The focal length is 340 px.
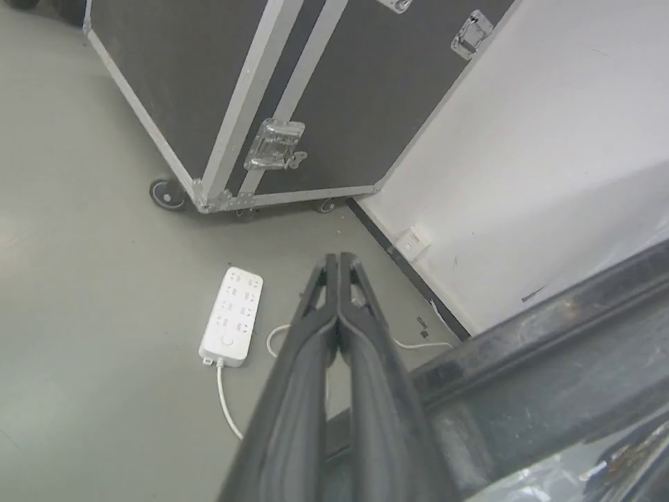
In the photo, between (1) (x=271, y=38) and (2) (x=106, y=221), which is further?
(2) (x=106, y=221)

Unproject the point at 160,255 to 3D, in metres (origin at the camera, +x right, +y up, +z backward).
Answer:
(-0.424, -0.011, -0.847)

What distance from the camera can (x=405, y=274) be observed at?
1311 mm

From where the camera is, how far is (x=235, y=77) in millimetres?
705

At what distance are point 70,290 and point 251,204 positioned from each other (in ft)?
1.494

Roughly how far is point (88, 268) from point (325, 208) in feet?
2.664

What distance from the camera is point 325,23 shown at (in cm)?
67.1

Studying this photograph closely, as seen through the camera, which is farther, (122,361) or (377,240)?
(377,240)

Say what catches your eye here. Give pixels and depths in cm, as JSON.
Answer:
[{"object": "white power strip", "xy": [233, 313], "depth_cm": 79.7}, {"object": "black wheeled case", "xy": [177, 83], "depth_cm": 84.7}]

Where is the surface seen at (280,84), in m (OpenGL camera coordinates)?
(-0.114, 0.356, -0.721)

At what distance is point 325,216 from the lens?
52.54 inches

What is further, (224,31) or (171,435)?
(224,31)

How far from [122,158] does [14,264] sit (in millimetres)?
475

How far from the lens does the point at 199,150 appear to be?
838mm

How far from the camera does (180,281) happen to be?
82.6cm

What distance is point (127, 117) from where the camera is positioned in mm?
1168

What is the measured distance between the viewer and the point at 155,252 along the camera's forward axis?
84.9 cm

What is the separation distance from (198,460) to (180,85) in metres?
0.823
